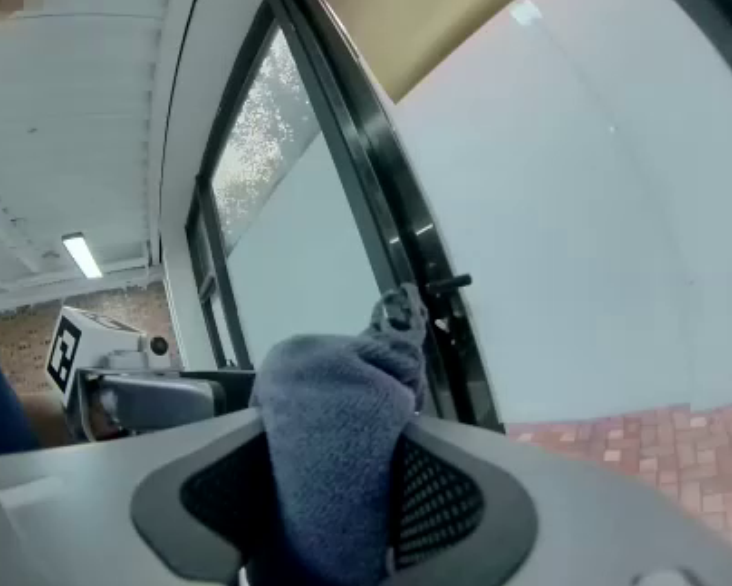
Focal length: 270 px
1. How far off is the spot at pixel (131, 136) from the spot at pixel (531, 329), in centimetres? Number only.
251.2
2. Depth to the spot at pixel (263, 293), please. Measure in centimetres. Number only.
144.1
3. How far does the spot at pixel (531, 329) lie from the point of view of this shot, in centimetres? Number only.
52.1
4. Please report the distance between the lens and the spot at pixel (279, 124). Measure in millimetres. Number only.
1000
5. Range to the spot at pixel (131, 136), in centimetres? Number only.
138.7
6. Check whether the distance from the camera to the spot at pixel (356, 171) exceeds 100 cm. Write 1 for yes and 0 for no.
0
